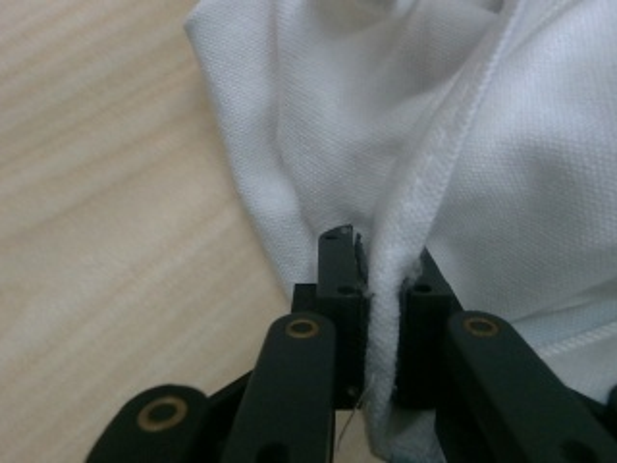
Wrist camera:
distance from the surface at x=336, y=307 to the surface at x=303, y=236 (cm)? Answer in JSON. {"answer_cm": 2.4}
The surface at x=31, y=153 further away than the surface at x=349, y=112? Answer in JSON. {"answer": true}
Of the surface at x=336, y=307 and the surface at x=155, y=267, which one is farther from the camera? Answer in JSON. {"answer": "surface at x=155, y=267"}
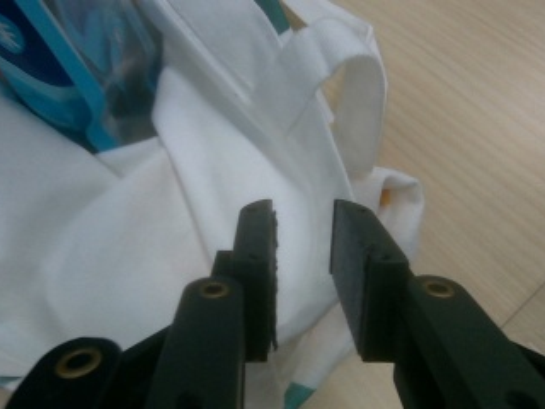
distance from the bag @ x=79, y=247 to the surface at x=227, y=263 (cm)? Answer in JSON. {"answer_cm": 10.2}
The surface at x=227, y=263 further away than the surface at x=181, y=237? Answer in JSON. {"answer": false}
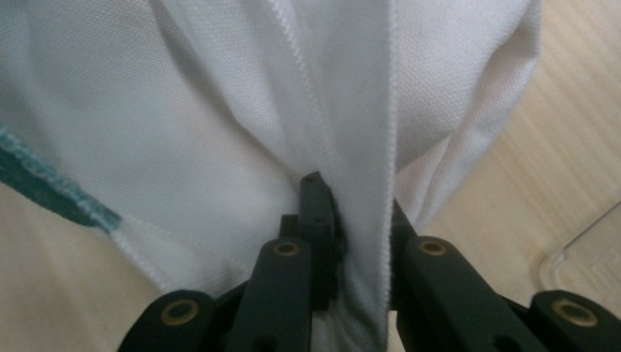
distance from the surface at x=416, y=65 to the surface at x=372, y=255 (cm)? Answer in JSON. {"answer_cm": 4.9}
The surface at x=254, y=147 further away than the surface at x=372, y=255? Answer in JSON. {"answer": true}
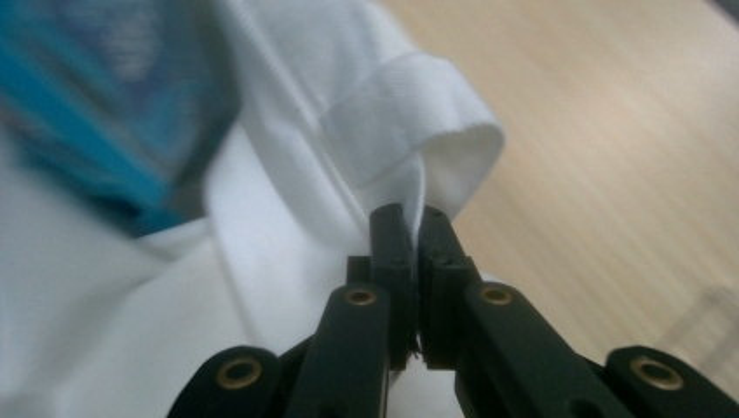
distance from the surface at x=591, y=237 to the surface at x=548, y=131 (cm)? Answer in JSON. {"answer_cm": 6.9}
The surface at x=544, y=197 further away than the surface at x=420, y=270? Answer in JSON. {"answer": true}
